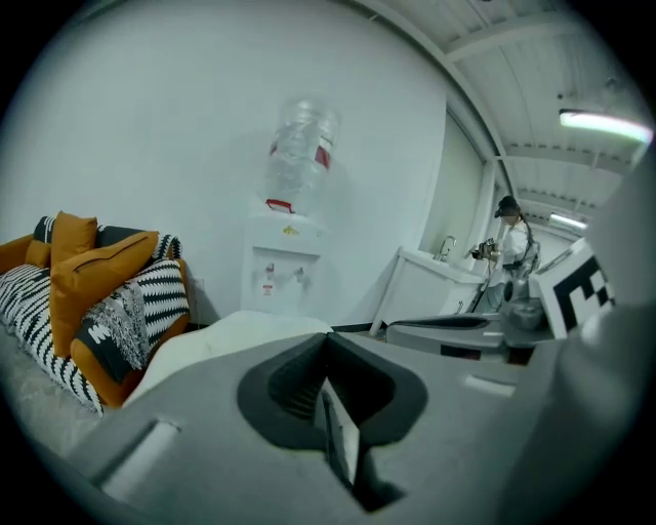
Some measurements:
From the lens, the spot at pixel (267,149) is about 62.6 centimetres away.
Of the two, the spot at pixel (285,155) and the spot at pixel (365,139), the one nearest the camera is the spot at pixel (285,155).
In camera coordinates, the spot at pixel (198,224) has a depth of 61.9 centimetres.
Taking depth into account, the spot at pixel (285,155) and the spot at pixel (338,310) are 98.9 centimetres apart.
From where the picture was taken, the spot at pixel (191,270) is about 66.4 centimetres away.
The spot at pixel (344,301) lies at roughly 109.1 centimetres from the camera.
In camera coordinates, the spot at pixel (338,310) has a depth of 109.4 centimetres.
